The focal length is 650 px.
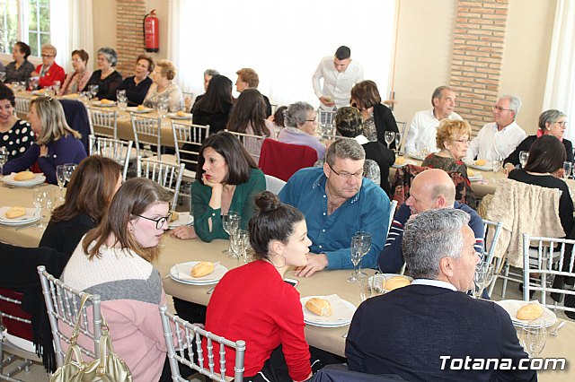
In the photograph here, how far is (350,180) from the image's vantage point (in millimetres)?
3352

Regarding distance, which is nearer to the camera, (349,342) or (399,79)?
(349,342)

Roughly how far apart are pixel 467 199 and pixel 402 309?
2.51 metres

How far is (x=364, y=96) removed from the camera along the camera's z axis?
6188 mm

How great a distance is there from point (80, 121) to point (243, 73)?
83.5 inches

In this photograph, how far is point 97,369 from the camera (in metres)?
1.97

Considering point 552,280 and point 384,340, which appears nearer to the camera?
point 384,340

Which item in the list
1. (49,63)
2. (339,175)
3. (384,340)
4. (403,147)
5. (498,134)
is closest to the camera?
(384,340)

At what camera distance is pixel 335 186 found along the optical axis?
11.2ft

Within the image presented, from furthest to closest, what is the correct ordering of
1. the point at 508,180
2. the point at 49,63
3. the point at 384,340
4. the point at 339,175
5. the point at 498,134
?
the point at 49,63 > the point at 498,134 > the point at 508,180 > the point at 339,175 > the point at 384,340

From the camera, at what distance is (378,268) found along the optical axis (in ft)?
10.7

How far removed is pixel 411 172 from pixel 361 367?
257 cm

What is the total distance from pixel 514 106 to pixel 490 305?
15.6ft

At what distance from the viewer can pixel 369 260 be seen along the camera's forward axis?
3.29 meters

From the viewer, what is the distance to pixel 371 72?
8.81m

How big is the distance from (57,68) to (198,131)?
4.74 m

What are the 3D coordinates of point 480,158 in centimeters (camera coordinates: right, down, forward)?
(194, -33, 653)

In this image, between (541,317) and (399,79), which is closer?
(541,317)

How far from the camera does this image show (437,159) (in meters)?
4.46

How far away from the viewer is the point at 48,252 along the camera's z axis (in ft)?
8.41

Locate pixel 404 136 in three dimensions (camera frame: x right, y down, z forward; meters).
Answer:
(1.59, -0.74, 8.84)

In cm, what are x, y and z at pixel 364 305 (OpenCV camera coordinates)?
(24, 37, 207)

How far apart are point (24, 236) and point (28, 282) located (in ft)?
3.26
